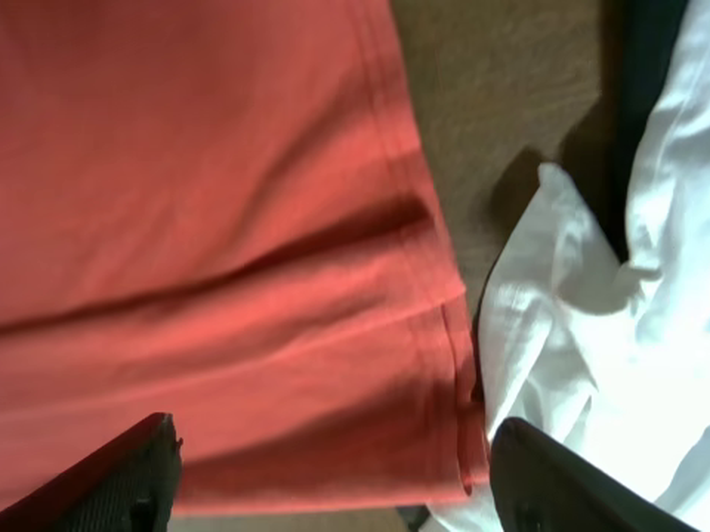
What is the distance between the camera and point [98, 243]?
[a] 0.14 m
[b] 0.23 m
b
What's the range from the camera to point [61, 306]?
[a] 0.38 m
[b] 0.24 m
b
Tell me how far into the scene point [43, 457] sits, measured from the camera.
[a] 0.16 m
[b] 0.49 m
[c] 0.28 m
c
